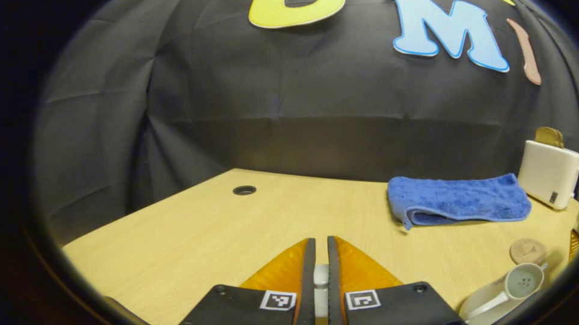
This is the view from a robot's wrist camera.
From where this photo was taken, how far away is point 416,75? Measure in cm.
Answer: 34 cm.
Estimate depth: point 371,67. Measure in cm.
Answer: 38 cm.
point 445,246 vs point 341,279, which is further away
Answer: Point 445,246.
